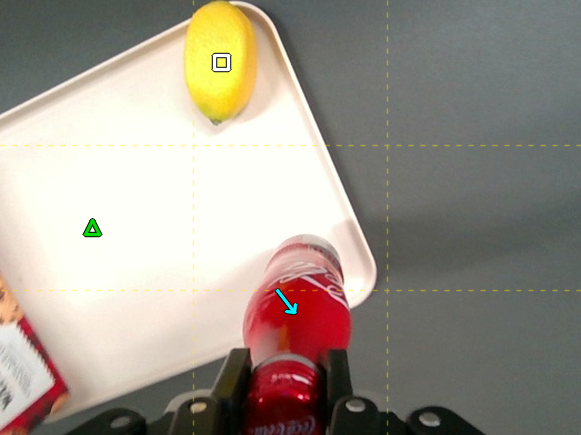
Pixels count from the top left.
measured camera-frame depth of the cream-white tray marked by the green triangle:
36.5 centimetres
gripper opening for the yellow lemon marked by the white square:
5.1 centimetres
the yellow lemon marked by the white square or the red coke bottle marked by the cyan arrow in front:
the red coke bottle
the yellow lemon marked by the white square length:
8.2 centimetres
